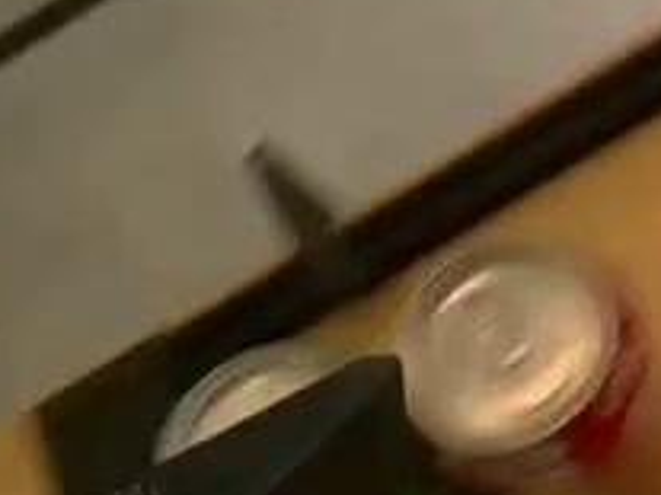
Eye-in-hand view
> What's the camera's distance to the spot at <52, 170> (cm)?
approximately 173.7 centimetres
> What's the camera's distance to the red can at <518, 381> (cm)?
approximately 25.3 centimetres
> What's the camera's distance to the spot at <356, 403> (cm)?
approximately 9.6 centimetres
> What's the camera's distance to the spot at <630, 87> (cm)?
approximately 39.3 centimetres
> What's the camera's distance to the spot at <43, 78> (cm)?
approximately 183.2 centimetres
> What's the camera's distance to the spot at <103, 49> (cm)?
approximately 179.2 centimetres
